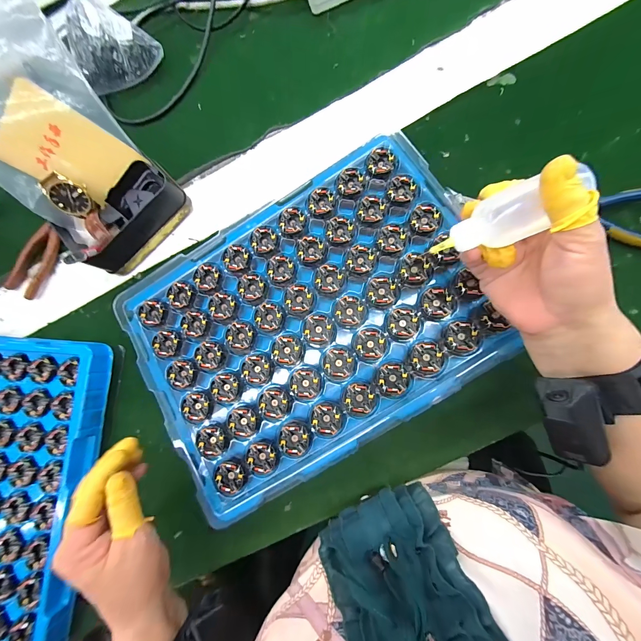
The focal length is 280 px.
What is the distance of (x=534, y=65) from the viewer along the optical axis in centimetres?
32.2

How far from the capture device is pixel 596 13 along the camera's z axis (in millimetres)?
311

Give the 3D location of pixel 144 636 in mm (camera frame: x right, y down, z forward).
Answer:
(-137, 245, 216)

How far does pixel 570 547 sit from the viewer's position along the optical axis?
0.173 m

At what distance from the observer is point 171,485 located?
12.88 inches

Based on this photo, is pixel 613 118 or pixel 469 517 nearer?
pixel 469 517

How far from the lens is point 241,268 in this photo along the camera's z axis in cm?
31.3

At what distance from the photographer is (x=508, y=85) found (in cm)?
32.6

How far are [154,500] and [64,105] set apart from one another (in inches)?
16.86

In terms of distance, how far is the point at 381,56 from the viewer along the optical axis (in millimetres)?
360

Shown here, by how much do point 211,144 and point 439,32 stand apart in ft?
1.064

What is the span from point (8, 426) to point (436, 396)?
18.95 inches

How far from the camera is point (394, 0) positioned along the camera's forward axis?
0.362 meters

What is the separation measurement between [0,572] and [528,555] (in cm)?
50.2

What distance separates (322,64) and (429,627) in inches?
22.23

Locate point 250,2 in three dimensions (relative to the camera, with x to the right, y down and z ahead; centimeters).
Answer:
(-9.8, -44.3, 39.0)

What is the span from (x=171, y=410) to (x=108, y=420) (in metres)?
0.097

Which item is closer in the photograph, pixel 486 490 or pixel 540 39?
pixel 486 490

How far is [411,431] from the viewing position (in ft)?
0.960

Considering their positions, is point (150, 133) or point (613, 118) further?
point (150, 133)

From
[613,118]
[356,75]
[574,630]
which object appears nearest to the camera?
[574,630]

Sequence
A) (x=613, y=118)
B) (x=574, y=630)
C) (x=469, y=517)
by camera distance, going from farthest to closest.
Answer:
(x=613, y=118) > (x=469, y=517) > (x=574, y=630)

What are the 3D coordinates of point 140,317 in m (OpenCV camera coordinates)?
(-0.205, -0.003, 0.319)
